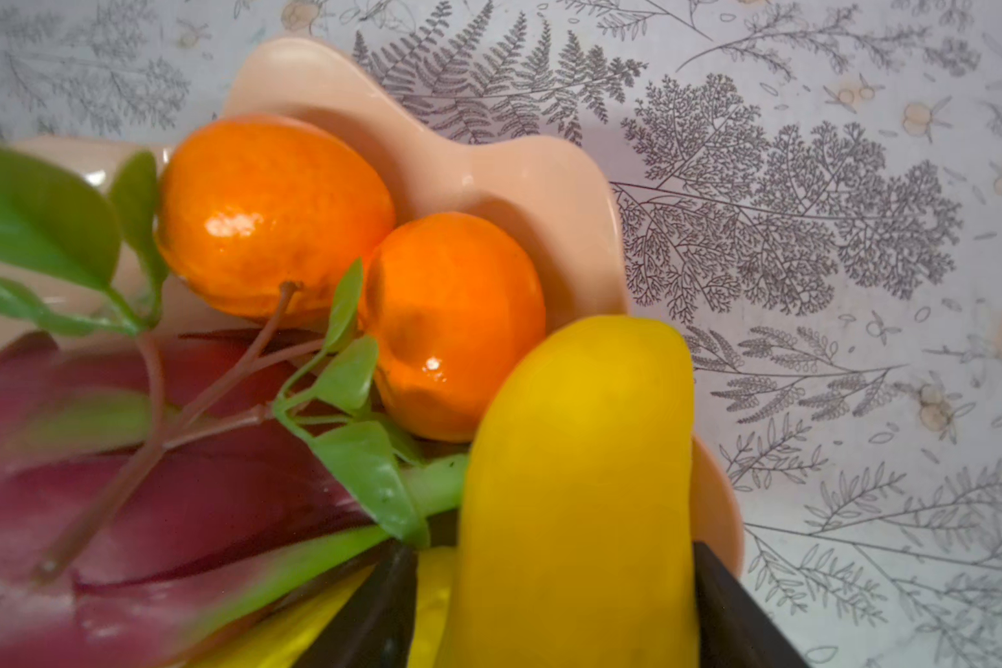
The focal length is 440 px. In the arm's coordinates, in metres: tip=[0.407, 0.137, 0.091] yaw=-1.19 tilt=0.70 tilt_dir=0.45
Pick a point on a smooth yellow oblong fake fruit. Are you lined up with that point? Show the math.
Smooth yellow oblong fake fruit: at (571, 635)
Spot straight below the gripper: (544, 570)
Gap right in the picture ≈ 0.006 m
Gap up in the picture ≈ -0.004 m
Picture right, in the arm's axes = (cos(yaw), sin(yaw)) = (cos(-1.19), sin(-1.19)) = (0.372, -0.928)
Picture up, in the arm's axes = (-sin(yaw), cos(yaw)) = (0.928, 0.372)
Move = gap right × picture right + gap up × picture up = 0.006 × (0.372, -0.928) + (-0.004) × (0.928, 0.372) = (-0.001, -0.007) m
Target = tip + move = (0.407, 0.137) + (-0.001, -0.007) = (0.406, 0.130) m
Length of the move = √((-0.001)² + (-0.007)²) = 0.007 m
Lined up (within 0.02 m)? 0.007 < 0.02, so yes
